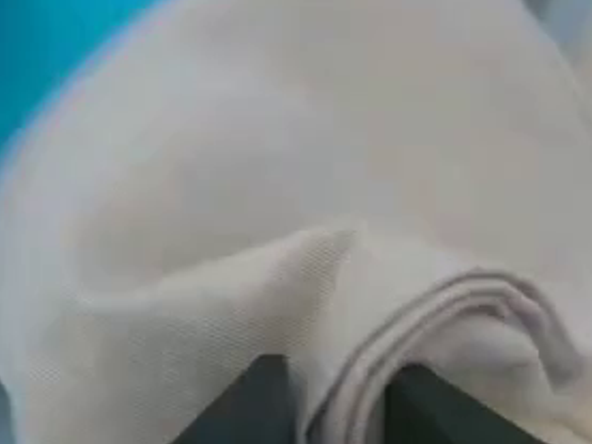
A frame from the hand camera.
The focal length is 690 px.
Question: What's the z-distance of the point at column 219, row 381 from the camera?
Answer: around 105 mm

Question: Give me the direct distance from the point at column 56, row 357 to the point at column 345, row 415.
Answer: around 51 mm

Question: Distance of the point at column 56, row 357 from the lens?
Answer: around 111 mm

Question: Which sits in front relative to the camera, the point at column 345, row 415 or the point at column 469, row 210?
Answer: the point at column 345, row 415

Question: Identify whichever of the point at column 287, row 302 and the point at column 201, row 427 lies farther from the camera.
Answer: the point at column 287, row 302

